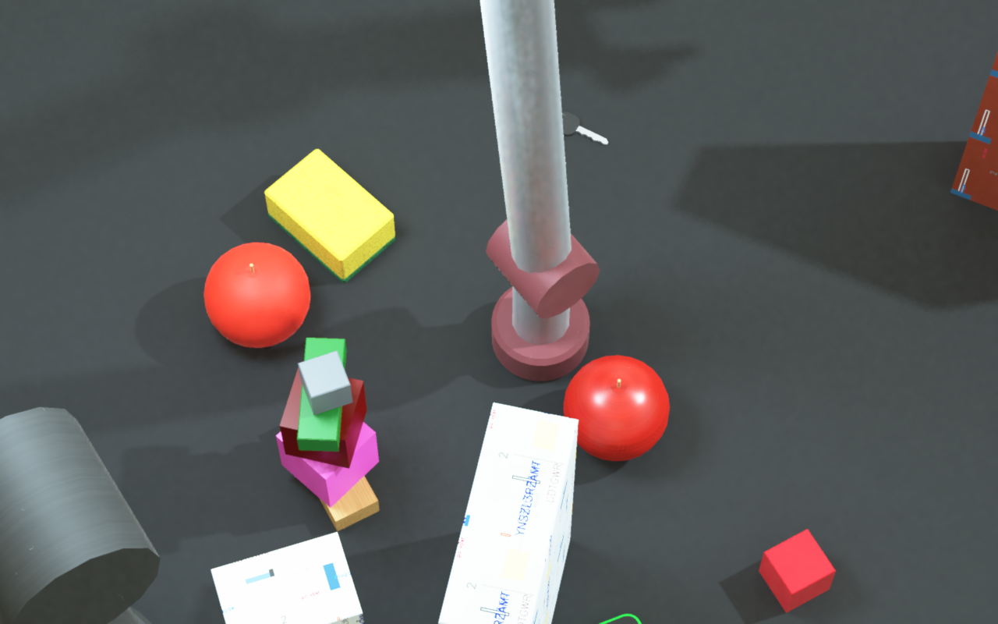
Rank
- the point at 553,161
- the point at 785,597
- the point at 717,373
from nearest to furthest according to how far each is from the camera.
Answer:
the point at 553,161
the point at 785,597
the point at 717,373

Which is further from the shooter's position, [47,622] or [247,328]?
[247,328]

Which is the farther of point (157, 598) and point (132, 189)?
point (132, 189)

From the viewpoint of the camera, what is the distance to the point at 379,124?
1921mm

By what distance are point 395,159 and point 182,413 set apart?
0.937 ft

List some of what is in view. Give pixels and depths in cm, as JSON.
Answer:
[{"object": "key", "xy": [575, 127], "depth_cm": 191.5}, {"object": "sponge", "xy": [330, 215], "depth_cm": 183.2}]

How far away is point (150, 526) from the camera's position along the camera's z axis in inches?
68.84

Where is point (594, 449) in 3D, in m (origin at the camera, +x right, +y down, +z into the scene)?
(0.073, 0.105, 1.735)

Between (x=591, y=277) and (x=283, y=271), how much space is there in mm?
246

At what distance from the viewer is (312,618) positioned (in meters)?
1.541

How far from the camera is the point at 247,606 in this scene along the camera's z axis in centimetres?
154.5

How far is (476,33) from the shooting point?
1964 mm

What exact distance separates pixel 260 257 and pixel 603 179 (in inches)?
12.06

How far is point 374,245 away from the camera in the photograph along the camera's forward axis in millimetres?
1842

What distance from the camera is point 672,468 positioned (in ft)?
5.810

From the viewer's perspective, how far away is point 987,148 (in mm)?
1814

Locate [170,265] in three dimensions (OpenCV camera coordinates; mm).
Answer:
(-268, -38, 1857)

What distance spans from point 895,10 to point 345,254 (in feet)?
1.765
